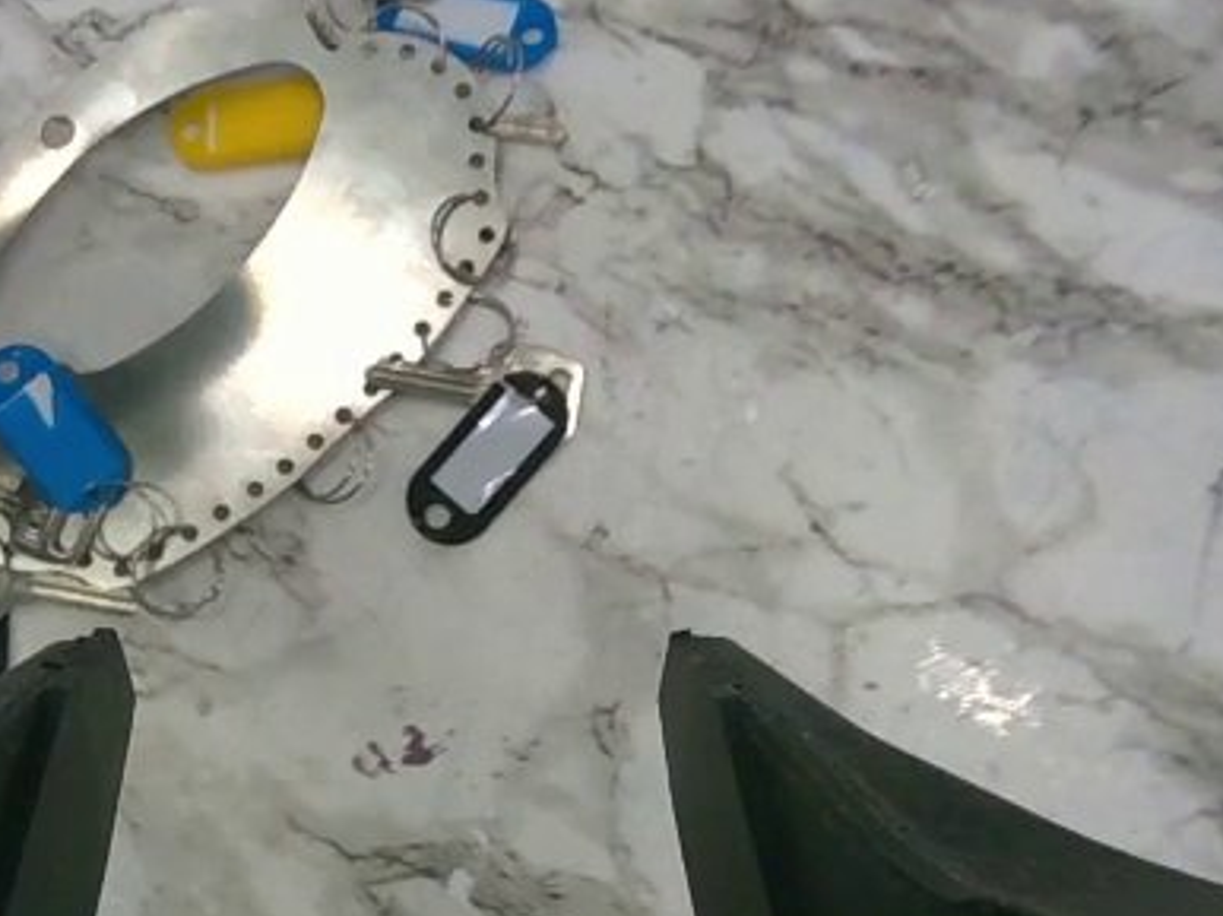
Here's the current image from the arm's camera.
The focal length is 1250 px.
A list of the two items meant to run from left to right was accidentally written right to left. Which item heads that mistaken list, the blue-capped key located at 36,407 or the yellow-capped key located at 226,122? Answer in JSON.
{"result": "the yellow-capped key"}
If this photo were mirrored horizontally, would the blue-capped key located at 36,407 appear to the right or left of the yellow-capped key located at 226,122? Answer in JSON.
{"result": "right"}
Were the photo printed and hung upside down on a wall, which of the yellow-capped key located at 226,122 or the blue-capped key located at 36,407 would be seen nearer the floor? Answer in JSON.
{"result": "the yellow-capped key"}
